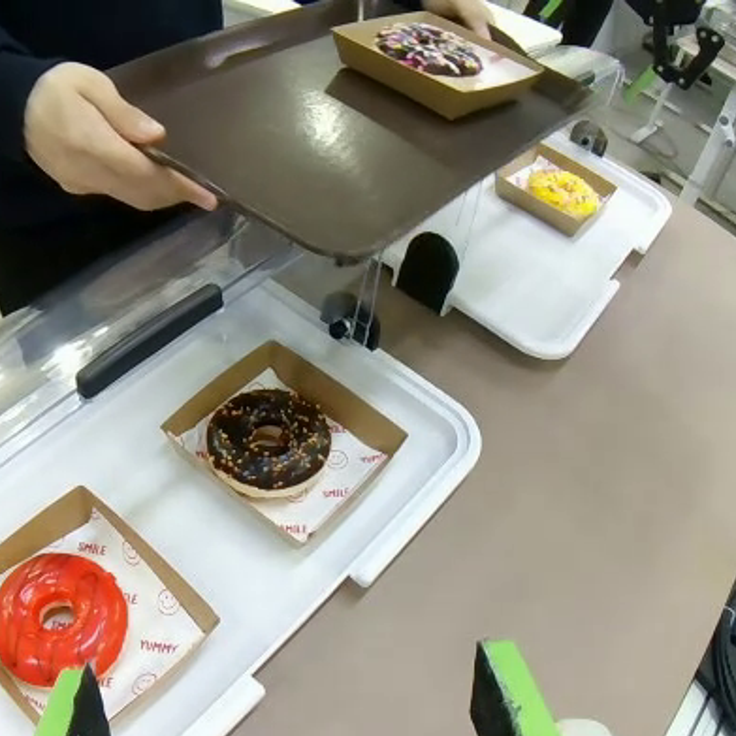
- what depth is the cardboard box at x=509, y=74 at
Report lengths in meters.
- I'd estimate 0.470 meters.
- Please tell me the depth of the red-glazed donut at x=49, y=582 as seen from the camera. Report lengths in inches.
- I'd estimate 16.6 inches.
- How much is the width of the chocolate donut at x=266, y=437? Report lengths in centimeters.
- I'd say 9.0 centimeters.
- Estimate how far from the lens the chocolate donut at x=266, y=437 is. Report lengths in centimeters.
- The chocolate donut at x=266, y=437 sits about 50.4 centimeters away.
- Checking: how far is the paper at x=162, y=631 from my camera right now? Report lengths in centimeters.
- Somewhere near 44.2 centimeters.
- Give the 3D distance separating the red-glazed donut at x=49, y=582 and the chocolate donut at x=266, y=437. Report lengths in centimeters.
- Close to 18.8 centimeters.
